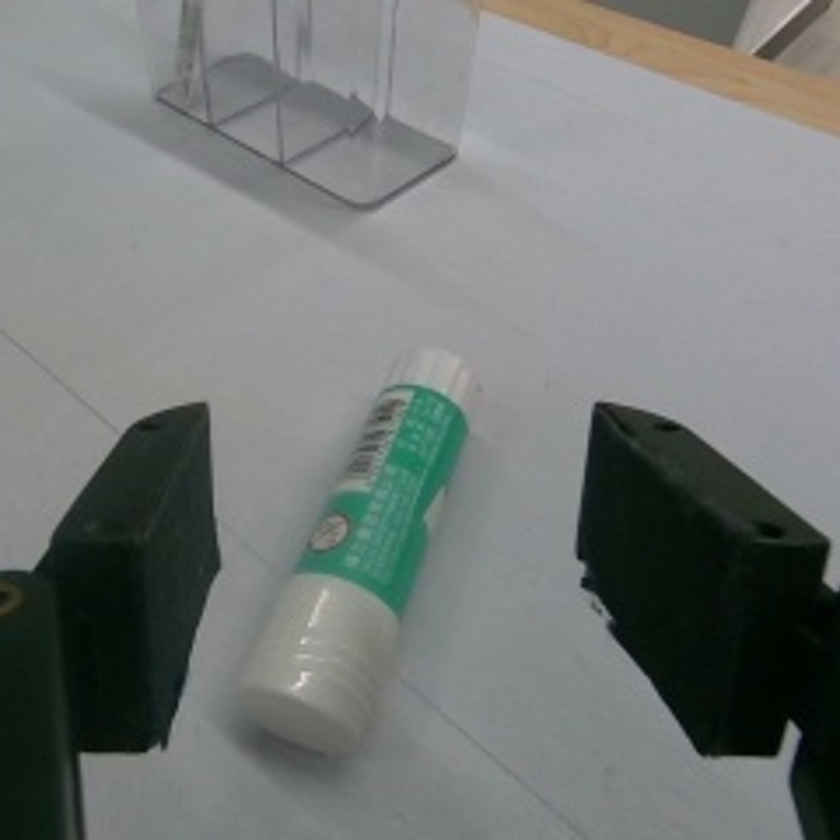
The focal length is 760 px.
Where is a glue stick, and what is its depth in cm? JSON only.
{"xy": [320, 666], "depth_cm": 14.1}
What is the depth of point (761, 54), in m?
1.617
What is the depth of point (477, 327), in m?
0.235
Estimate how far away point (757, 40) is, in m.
1.553
